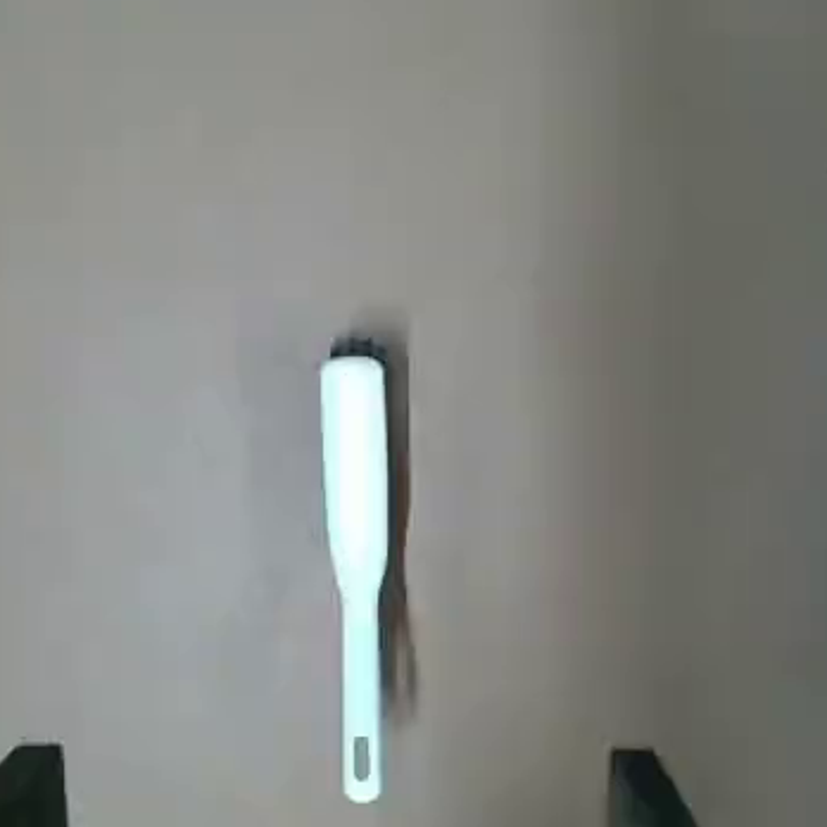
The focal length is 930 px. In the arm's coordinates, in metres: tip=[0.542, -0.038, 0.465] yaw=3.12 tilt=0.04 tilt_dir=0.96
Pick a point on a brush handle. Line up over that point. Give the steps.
Brush handle: at (357, 616)
Going straight down, the gripper lands at: (406, 429)
Gap right in the image: about -0.030 m
Gap up in the image: about -0.113 m
Image right, in the arm's axes = (cos(yaw), sin(yaw)) = (cos(3.12), sin(3.12)) = (-1.000, 0.022)
Image up, in the arm's axes = (-sin(yaw), cos(yaw)) = (-0.022, -1.000)
Move = gap right * image right + gap up * image up = -0.030 * (-1.000, 0.022) + (-0.113) * (-0.022, -1.000) = (0.032, 0.112) m
New position = tip + move = (0.542, -0.038) + (0.032, 0.112) = (0.574, 0.074) m
Length of the move = sqrt(0.032^2 + 0.112^2) = 0.116 m
Lined up before moving (within 0.02 m)? 0.116 >= 0.02, so no
